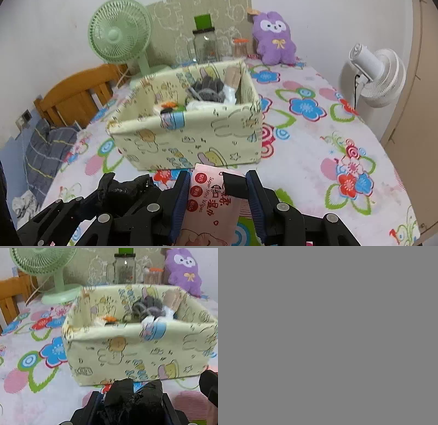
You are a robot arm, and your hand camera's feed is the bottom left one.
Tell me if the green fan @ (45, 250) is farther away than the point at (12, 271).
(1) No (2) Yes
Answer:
1
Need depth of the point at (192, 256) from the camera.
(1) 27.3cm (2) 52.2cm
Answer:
2
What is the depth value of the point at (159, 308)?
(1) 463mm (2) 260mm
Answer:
2
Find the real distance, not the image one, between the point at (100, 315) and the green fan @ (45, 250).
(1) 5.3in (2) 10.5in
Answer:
2
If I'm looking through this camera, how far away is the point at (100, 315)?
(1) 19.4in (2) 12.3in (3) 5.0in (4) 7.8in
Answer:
2
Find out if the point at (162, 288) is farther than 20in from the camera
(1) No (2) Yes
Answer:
1
